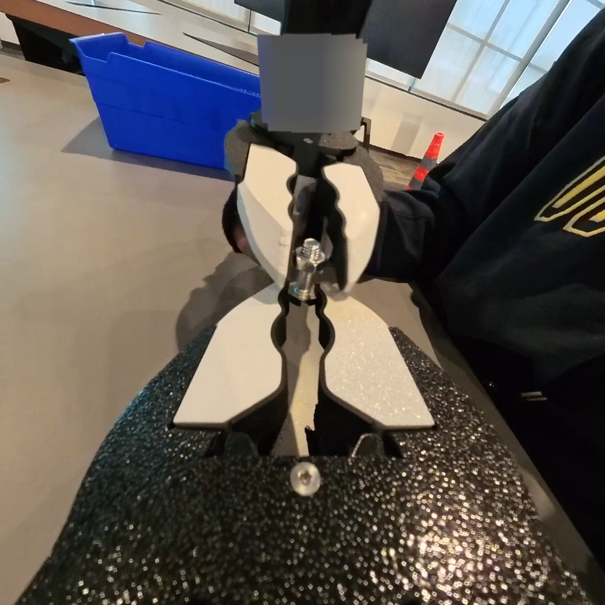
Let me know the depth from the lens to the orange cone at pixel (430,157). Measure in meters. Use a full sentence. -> The z-distance from the camera to the orange cone at pixel (430,157) is 1.40 meters.
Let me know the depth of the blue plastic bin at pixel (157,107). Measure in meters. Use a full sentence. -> The z-distance from the camera to the blue plastic bin at pixel (157,107) is 0.31 meters.
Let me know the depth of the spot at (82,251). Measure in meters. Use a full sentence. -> The z-distance from the camera to the spot at (82,251) is 0.21 meters.
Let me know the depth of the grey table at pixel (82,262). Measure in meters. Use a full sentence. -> The z-distance from the camera to the grey table at pixel (82,262) is 0.20 meters.
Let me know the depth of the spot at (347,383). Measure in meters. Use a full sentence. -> The z-distance from the camera to the spot at (347,383) is 0.07 meters.
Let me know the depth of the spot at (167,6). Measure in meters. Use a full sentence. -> The z-distance from the camera to the spot at (167,6) is 2.67 meters.
